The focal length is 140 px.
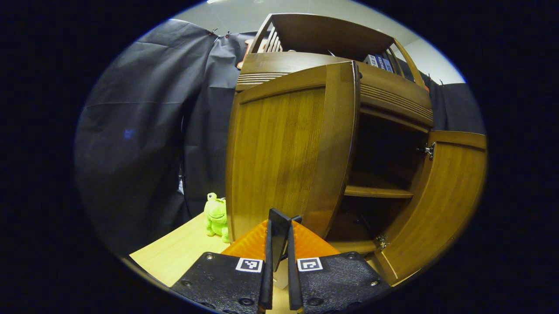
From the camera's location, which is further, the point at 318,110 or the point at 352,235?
the point at 352,235

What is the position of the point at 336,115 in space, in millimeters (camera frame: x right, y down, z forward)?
(59, -51, 132)

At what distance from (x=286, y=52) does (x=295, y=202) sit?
373 millimetres

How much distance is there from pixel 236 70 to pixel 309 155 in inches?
29.48

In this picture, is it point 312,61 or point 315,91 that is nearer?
point 315,91

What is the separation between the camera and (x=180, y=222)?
1.729 ft

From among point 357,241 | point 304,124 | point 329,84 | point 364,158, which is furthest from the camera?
point 364,158

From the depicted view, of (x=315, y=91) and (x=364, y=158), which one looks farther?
(x=364, y=158)

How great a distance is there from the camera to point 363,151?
538 millimetres

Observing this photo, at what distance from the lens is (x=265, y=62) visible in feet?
0.861

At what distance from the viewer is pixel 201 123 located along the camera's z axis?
594 millimetres

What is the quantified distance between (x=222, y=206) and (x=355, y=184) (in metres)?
0.442

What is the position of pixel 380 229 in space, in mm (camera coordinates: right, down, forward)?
(410, 329, 385)

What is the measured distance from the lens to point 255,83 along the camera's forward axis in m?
0.271

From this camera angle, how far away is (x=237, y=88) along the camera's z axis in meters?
0.277

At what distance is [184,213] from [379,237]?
93.6cm

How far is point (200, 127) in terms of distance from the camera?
596 millimetres

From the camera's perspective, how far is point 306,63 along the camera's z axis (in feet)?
0.813

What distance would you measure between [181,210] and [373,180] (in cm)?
89.5

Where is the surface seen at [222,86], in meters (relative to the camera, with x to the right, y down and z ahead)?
(-0.301, -0.428, 0.593)

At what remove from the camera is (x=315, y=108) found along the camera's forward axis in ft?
0.506

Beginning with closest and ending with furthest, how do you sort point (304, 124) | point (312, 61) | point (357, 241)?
1. point (304, 124)
2. point (312, 61)
3. point (357, 241)

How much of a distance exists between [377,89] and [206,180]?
0.812m
